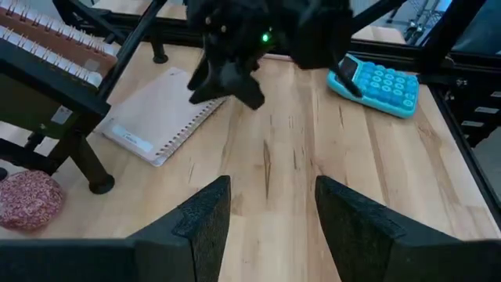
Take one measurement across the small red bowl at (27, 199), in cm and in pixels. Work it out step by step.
True size ≈ 6.5 cm
Edges: (32, 170), (32, 230)
Size in pixels = 230 − 170 = 60 px
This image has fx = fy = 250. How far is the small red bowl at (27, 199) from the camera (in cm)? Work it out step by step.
Depth = focal length × true size ÷ size in pixels = 250 × 6.5 ÷ 60 = 27.1 cm
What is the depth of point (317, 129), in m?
0.403
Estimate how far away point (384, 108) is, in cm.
42.4
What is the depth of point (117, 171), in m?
0.335
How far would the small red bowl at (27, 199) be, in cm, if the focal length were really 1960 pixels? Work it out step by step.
Depth = focal length × true size ÷ size in pixels = 1960 × 6.5 ÷ 60 = 212.3 cm
